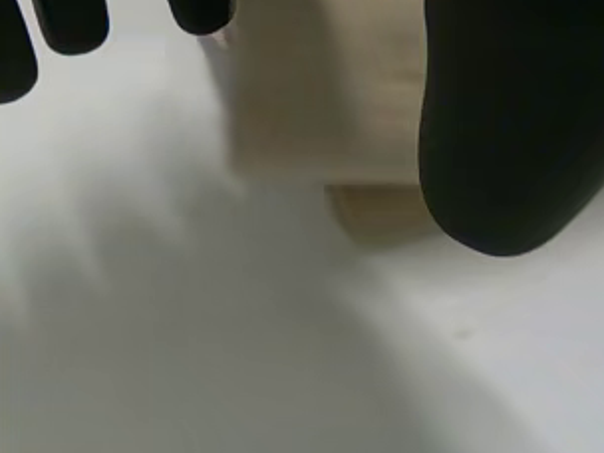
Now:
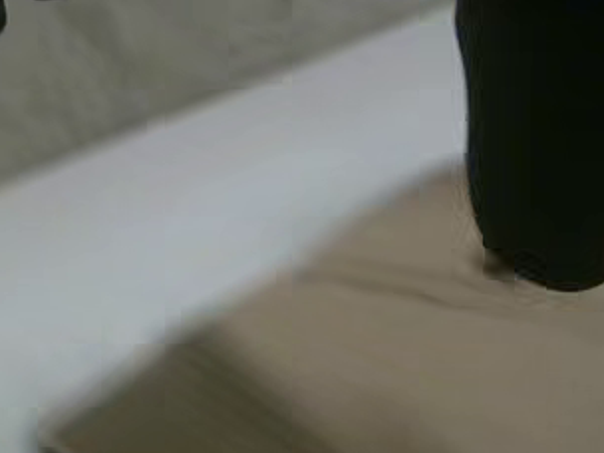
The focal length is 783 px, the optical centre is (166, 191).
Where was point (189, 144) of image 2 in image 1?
out of view
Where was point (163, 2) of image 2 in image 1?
out of view
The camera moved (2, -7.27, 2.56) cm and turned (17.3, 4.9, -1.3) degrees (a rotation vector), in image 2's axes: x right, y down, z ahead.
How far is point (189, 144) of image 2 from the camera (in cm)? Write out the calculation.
In image 1: out of view, so can't triangulate
Estimated depth ≈ 61.3 cm
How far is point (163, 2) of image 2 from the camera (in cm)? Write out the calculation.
In image 1: out of view, so can't triangulate
Estimated depth ≈ 66.3 cm
